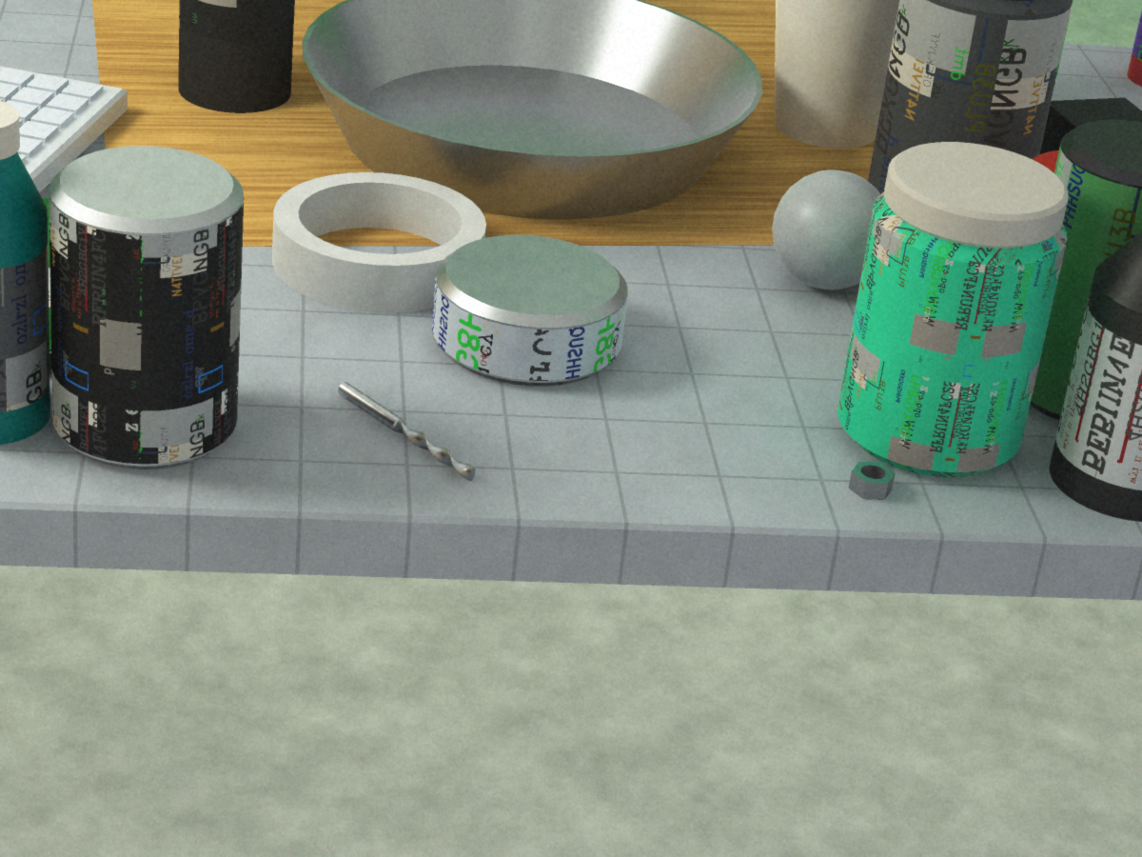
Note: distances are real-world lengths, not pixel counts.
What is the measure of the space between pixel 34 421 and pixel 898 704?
1526 millimetres

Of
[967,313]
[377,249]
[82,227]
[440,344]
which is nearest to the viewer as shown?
[82,227]

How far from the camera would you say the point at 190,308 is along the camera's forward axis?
906mm

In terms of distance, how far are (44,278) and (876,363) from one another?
33.8 centimetres

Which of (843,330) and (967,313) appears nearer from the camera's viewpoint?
(967,313)

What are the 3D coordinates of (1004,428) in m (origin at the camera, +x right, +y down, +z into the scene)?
(0.180, 0.000, 0.986)

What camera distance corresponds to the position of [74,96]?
1204 mm

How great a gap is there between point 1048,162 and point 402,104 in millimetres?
355

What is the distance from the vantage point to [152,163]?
36.48 inches

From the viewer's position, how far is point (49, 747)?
2.165 m

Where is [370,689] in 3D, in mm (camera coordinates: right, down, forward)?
(-193, 252, 2287)

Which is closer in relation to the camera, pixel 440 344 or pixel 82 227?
pixel 82 227

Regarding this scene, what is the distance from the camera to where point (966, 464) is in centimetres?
98.7

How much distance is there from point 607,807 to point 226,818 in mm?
345

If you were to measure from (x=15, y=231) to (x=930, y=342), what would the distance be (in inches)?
14.32

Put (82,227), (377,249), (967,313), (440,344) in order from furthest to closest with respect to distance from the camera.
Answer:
1. (377,249)
2. (440,344)
3. (967,313)
4. (82,227)

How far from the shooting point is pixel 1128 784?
2.276m

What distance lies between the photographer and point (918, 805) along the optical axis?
221.7 centimetres

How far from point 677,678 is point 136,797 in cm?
55.2

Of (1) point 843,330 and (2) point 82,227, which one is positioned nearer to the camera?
(2) point 82,227

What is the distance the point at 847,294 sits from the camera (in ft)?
3.722

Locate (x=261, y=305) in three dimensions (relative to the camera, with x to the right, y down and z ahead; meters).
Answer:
(-0.140, -0.056, 1.068)

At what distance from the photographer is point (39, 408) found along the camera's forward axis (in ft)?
3.122
